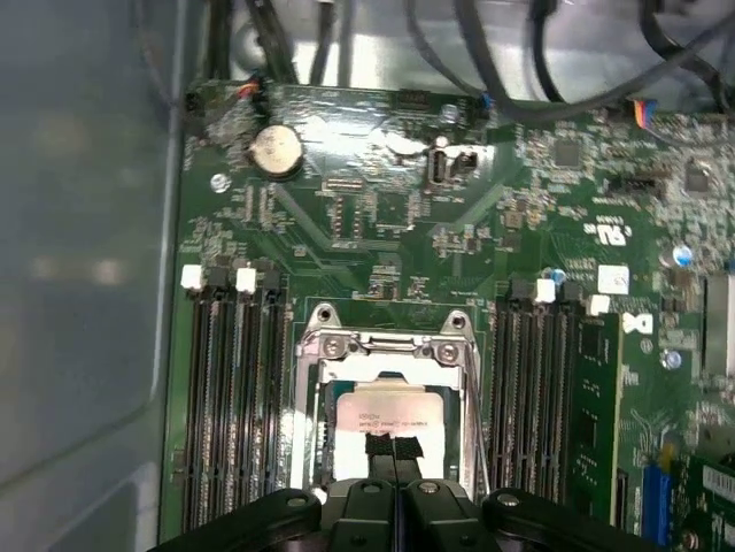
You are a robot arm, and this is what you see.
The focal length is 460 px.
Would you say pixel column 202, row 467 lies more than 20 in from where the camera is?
no
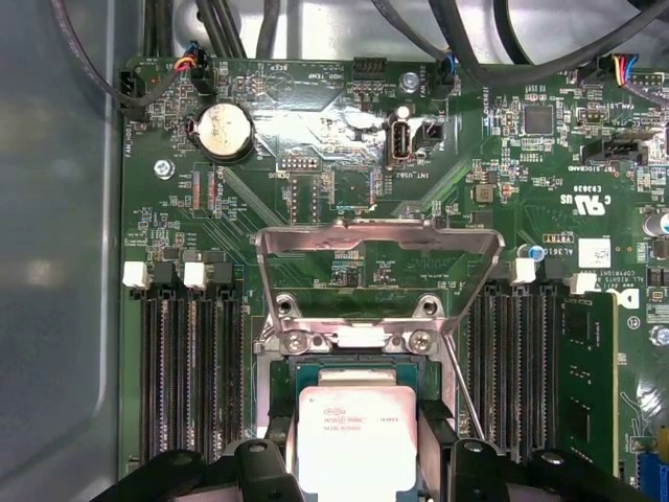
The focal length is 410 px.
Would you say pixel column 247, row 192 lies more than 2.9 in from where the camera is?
yes
